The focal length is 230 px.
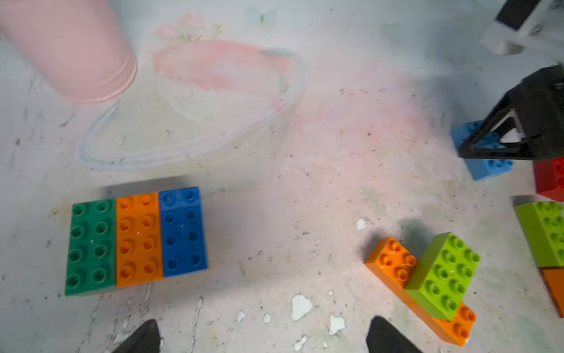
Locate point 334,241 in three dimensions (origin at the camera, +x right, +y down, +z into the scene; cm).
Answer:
(5.2, 6.2, 23.4)

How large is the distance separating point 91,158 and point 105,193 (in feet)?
0.132

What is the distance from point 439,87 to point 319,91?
176 millimetres

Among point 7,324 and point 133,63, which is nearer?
point 7,324

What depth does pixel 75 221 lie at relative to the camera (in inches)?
6.36

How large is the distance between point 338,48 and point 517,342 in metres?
0.368

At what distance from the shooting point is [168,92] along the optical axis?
0.860 ft

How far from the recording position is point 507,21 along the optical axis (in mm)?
232

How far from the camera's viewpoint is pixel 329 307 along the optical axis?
0.691 ft

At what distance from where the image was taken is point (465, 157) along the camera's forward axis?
0.296m

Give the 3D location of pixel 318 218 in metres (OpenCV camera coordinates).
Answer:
(0.036, 0.042, 0.240)

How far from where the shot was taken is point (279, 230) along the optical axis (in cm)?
22.8

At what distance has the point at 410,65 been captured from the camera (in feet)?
1.151

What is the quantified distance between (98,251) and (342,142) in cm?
25.6

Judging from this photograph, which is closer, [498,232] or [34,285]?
[34,285]

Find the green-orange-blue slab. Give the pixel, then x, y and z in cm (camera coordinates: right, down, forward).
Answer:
[137,241], at (-11.1, 4.7, 16.5)

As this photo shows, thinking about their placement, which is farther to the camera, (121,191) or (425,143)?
(425,143)

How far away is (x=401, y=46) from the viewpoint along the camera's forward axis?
1.193ft
